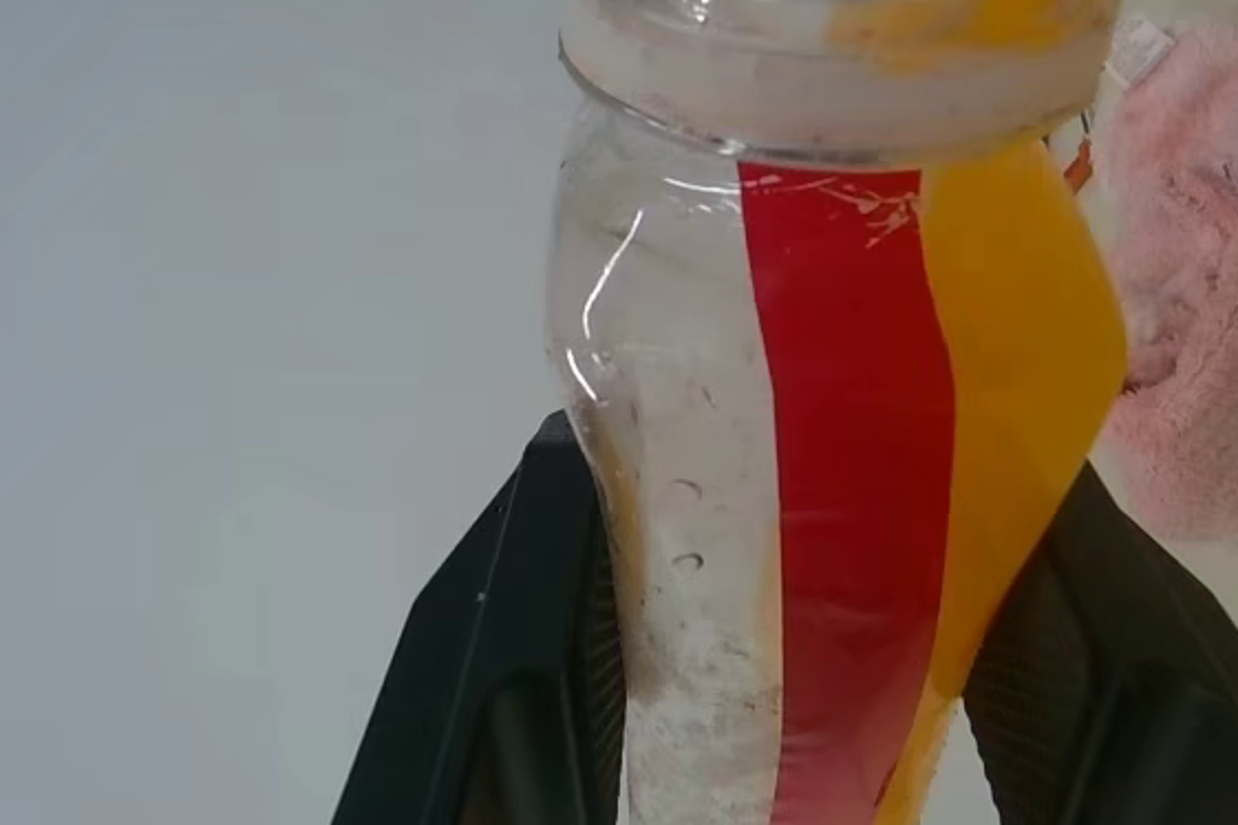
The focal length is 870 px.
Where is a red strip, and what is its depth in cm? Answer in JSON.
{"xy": [866, 636], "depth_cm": 6.6}
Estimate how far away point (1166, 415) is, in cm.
28.6
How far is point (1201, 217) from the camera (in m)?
0.334
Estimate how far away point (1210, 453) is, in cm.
29.3
